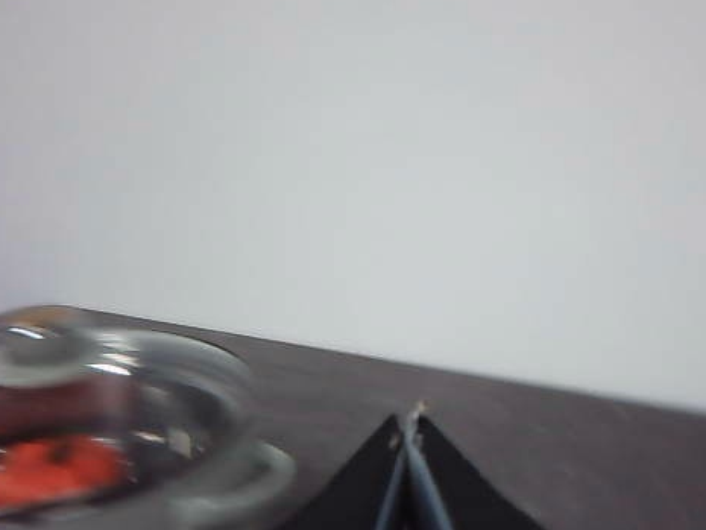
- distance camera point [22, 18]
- roughly 95.8 centimetres
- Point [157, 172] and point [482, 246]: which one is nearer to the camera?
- point [482, 246]
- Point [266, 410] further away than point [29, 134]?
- no
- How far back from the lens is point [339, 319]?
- roughly 90.6 centimetres
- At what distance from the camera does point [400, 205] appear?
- roughly 82.5 centimetres
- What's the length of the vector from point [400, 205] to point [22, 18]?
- roughly 56.5 centimetres
